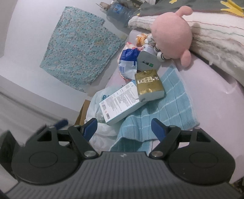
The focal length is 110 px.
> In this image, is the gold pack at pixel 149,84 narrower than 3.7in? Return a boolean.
True
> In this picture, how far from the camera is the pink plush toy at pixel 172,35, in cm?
~16.7cm
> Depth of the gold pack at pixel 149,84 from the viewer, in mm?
~234mm
